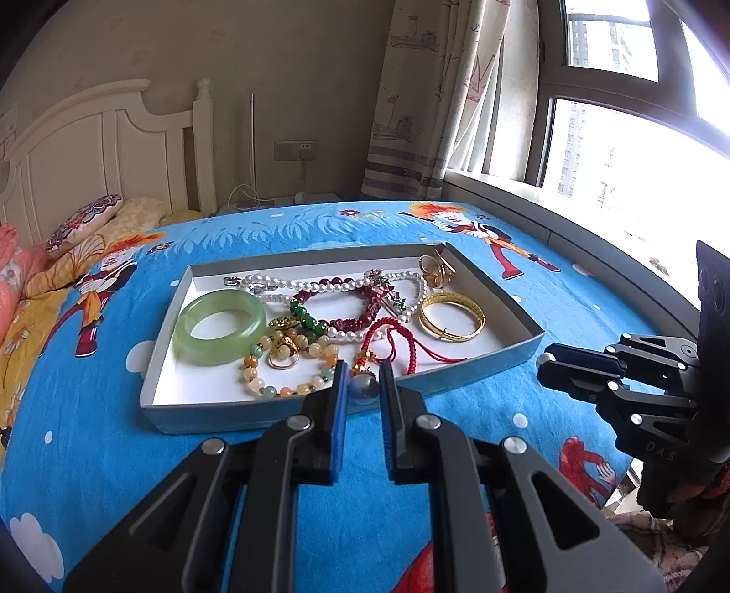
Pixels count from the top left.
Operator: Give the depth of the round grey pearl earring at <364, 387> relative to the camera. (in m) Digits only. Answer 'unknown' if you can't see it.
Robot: 0.119
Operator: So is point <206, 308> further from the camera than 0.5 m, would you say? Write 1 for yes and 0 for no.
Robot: 0
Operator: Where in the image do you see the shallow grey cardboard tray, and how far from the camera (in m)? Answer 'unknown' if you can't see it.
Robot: <256, 413>, 0.137 m
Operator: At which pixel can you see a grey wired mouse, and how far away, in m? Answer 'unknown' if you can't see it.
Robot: unknown
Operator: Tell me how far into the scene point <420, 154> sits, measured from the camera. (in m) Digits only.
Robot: 0.836
